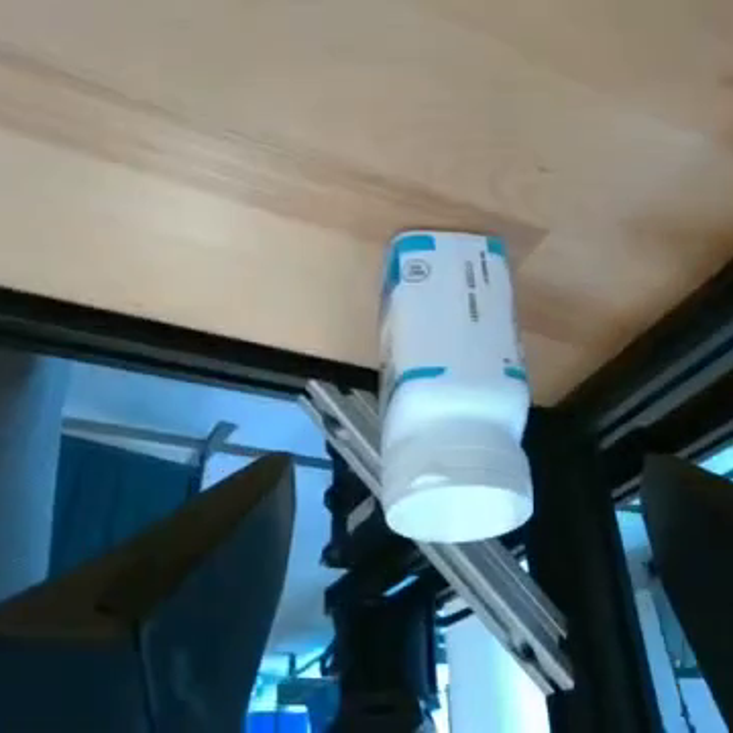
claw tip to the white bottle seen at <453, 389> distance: 6.1 centimeters
